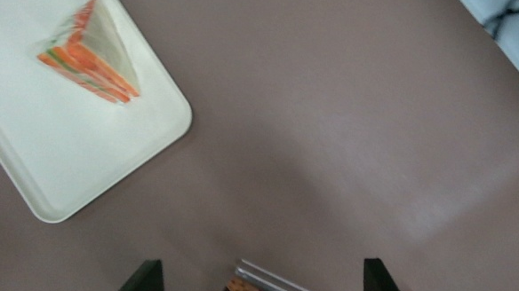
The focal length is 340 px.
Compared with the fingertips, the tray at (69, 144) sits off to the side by 0.300 metres left.
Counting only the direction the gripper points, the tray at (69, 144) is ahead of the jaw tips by 0.327 metres.
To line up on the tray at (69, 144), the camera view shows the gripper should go up.
